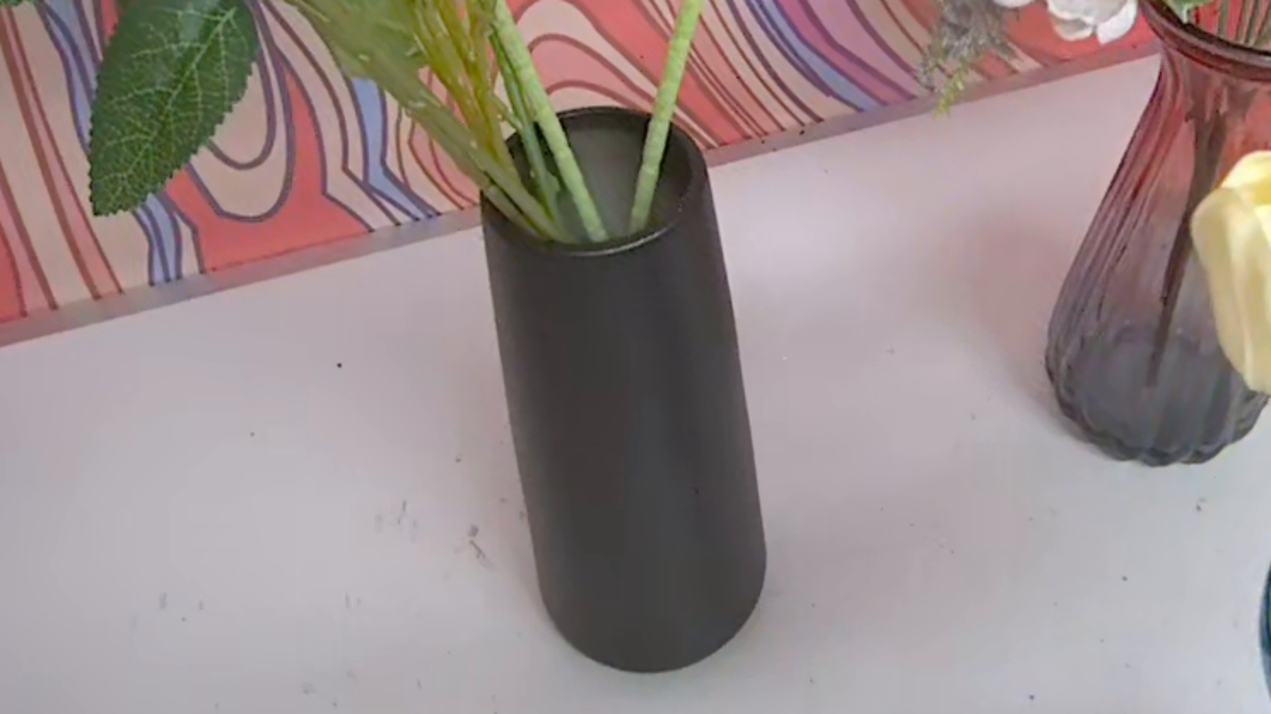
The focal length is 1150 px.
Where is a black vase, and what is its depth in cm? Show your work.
Position in the image: (626, 403)
Edge pixels: (511, 427), (746, 389)
Size in the image = √((746 - 511)² + (427 - 389)²) = 238 px
Real size ≈ 8.0 cm
Depth = focal length · real size / size in the image = 1150 · 8.0 / 238 = 38.7 cm
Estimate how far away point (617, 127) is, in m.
0.379
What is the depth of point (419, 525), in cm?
52.6
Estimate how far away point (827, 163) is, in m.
0.693
